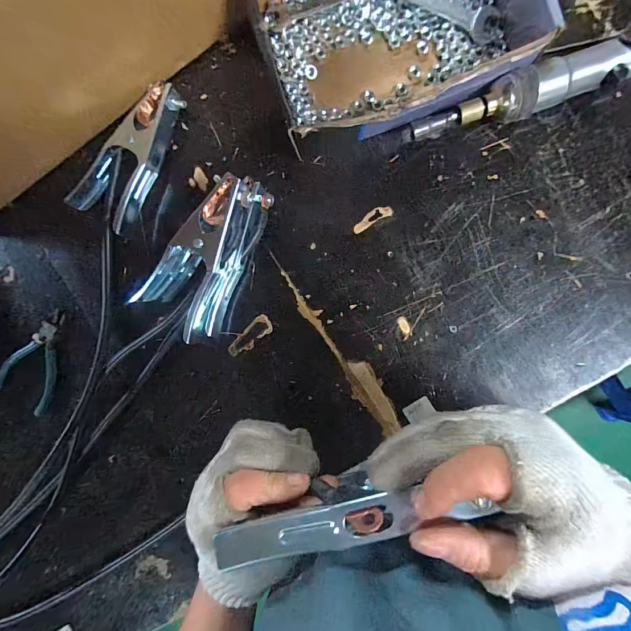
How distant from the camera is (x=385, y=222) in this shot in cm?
35.8

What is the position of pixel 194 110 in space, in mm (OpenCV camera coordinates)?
(-134, -227, 367)

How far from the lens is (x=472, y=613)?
6.99 inches

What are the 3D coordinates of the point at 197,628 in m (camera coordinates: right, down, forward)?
(-0.091, 0.242, 0.257)

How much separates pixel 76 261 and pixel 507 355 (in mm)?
496

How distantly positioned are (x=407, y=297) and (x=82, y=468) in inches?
16.65

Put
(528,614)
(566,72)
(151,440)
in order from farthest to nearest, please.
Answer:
(151,440)
(566,72)
(528,614)

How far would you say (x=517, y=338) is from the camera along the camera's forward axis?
0.346m

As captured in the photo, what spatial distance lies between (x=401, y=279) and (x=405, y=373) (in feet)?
0.332

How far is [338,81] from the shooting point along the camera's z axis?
1.162 ft

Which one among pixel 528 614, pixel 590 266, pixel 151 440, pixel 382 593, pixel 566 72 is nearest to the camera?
pixel 528 614

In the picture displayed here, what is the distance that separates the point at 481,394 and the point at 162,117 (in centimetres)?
44.5

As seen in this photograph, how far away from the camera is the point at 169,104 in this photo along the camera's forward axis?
0.350 m

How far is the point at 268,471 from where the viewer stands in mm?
223

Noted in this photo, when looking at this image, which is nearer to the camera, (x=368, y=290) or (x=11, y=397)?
(x=368, y=290)

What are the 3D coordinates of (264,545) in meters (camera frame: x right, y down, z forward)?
(-0.030, 0.134, 0.194)

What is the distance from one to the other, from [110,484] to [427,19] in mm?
628

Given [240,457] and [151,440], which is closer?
[240,457]

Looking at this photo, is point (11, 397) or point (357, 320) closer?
point (357, 320)

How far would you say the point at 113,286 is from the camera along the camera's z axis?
1.249 feet

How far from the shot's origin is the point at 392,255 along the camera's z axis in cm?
35.7

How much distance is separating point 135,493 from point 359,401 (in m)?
0.297

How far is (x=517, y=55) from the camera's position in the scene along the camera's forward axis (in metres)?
0.287
